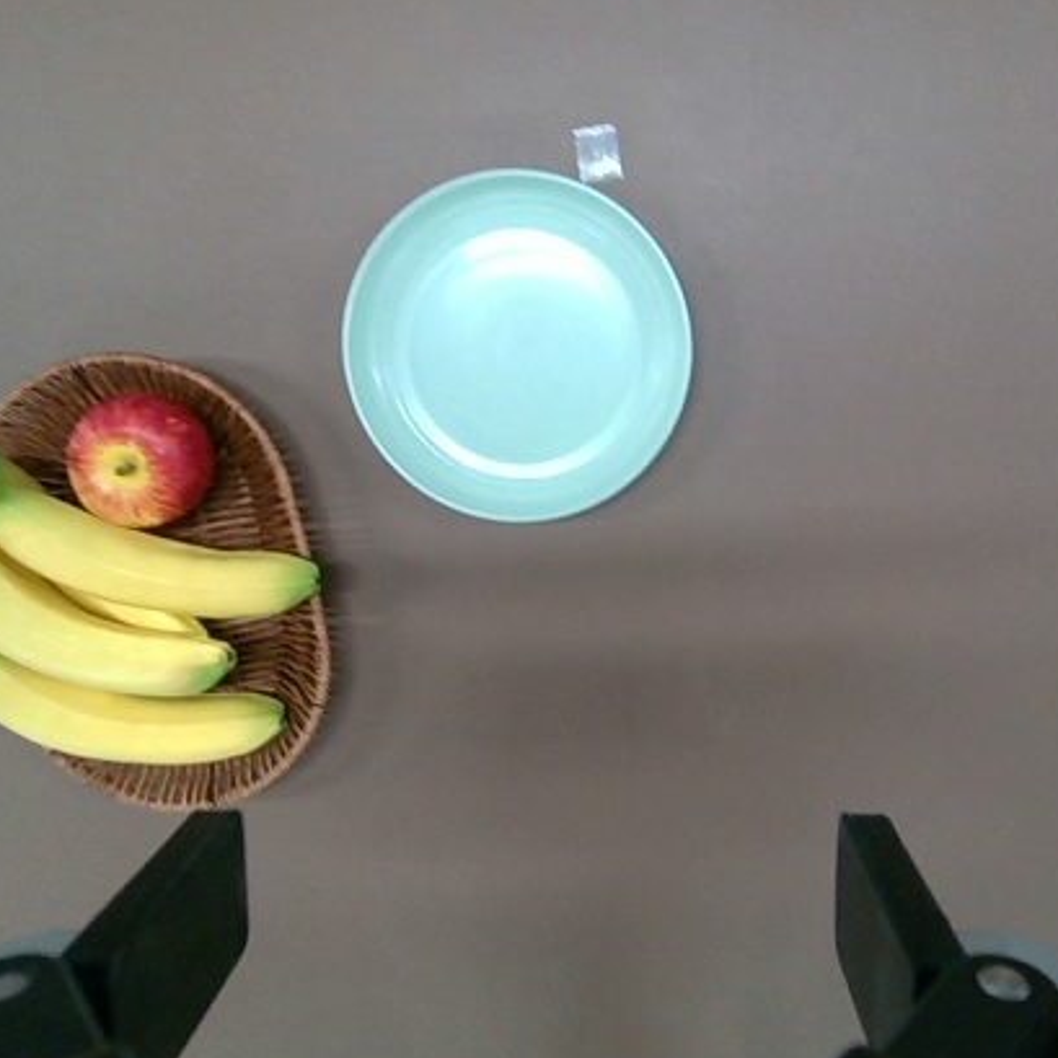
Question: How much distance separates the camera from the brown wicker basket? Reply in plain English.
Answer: Somewhere near 600 mm.

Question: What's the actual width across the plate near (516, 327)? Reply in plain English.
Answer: Close to 199 mm.

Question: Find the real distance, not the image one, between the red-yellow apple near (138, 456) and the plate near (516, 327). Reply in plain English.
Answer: About 220 mm.

